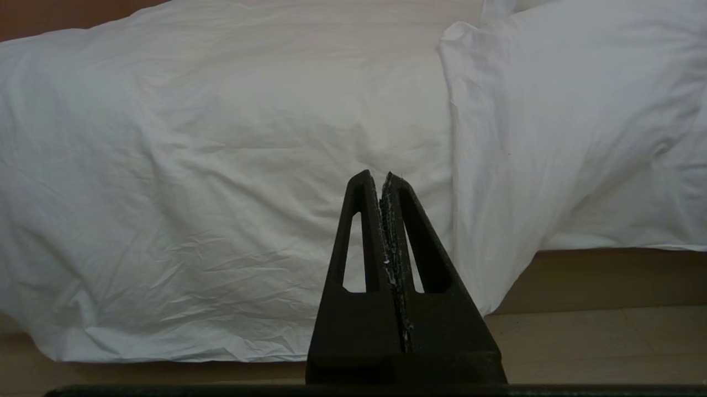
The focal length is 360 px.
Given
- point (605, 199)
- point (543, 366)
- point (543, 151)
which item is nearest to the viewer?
point (543, 151)

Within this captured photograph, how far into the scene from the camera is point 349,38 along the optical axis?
74.3 centimetres

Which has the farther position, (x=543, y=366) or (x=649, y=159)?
(x=543, y=366)

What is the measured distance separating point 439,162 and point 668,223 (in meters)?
0.461

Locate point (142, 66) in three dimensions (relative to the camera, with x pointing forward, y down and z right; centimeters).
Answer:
(58.4, -22.0, -34.5)

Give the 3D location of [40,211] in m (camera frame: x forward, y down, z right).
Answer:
(0.509, 0.015, -0.447)

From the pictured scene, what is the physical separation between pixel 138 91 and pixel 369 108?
347 millimetres

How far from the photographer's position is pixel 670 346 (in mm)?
841

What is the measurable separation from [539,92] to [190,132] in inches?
19.57

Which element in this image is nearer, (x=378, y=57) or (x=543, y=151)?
(x=543, y=151)

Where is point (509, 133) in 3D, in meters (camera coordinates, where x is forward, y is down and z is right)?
(0.482, -0.092, 0.214)

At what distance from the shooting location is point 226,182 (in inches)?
20.41

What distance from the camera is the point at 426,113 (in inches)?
20.53

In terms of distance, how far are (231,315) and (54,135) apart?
1.211 ft

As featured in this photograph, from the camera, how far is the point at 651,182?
0.566 m

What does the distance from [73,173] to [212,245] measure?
217mm

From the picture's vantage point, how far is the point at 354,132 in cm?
51.6

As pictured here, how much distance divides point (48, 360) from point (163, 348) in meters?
0.457

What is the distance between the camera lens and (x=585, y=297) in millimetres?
869

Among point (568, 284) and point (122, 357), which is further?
point (568, 284)

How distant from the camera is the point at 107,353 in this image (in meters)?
0.557

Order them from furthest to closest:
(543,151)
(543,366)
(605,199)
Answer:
(543,366), (605,199), (543,151)

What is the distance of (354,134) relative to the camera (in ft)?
1.693
